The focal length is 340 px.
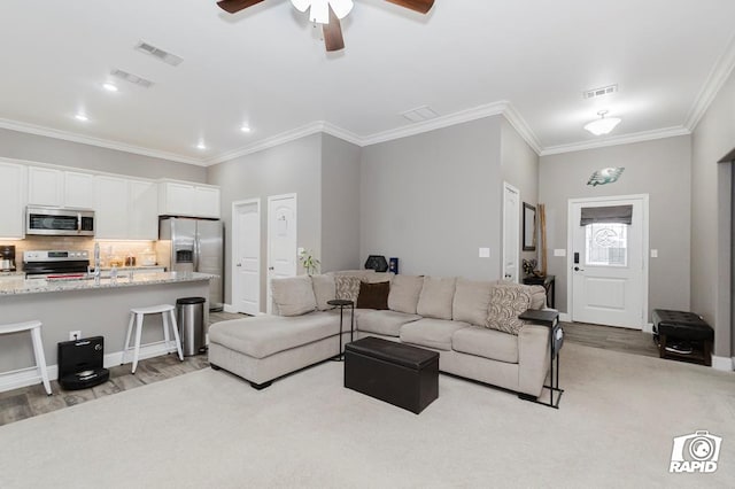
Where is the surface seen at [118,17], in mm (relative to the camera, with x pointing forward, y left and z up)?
(2773, 2017, 1840)

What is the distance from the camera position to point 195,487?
6.24ft

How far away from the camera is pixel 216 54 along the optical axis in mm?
3283

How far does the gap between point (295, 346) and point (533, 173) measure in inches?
195

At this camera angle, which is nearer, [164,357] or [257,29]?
[257,29]

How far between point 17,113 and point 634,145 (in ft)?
30.2

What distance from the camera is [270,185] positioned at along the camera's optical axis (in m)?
5.91

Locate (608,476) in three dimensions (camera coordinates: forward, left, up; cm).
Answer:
(202, -142, -137)

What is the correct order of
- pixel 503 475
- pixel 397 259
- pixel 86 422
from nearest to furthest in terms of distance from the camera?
1. pixel 503 475
2. pixel 86 422
3. pixel 397 259

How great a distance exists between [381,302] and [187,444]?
8.77ft

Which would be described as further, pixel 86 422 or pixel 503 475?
pixel 86 422

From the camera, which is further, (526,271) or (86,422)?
(526,271)

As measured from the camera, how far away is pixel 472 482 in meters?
1.96

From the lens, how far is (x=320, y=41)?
10.1 ft

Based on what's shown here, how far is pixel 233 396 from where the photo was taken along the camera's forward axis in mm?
3047

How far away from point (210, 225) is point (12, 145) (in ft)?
9.72

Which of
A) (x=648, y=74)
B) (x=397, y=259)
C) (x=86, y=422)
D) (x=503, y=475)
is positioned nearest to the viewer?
(x=503, y=475)

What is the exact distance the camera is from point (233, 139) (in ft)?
19.3

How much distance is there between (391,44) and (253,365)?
3.23 meters

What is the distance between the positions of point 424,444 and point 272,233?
434cm

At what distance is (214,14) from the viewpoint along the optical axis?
2725 mm

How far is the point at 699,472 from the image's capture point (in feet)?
6.89

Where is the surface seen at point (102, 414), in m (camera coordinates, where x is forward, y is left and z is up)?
(2.69, 2.08, -1.34)
